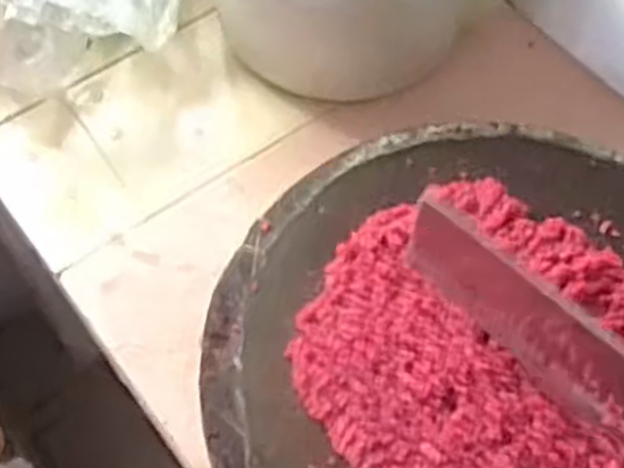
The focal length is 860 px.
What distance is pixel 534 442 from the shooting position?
20.02 inches

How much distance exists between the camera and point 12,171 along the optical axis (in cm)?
68.1

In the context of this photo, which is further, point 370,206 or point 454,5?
point 454,5

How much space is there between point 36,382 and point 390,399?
1.059 metres

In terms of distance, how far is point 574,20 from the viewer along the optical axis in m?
0.722

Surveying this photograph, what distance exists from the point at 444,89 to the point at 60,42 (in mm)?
314

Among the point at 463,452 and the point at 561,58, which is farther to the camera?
the point at 561,58

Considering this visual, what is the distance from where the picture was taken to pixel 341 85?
691mm

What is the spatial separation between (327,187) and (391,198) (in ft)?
0.149

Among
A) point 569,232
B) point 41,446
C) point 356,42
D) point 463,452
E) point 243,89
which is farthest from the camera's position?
point 41,446

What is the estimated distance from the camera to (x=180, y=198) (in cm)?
67.4

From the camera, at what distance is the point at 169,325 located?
24.24 inches

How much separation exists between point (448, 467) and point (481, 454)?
0.021 metres

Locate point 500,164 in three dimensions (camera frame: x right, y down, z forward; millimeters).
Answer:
(135, -50, 622)

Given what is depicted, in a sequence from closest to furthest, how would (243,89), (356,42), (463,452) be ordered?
(463,452) < (356,42) < (243,89)

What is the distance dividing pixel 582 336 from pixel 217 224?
29.6cm

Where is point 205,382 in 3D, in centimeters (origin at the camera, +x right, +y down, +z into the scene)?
(-6.6, 9.2, 53.1)

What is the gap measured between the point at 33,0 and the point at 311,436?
373mm

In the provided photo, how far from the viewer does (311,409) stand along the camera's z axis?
52.3 cm

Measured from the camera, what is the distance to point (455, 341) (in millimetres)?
535

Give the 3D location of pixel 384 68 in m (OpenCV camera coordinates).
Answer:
(0.056, -0.129, 0.679)

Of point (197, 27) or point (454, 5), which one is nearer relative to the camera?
point (454, 5)

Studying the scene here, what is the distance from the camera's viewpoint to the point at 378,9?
63.4 centimetres
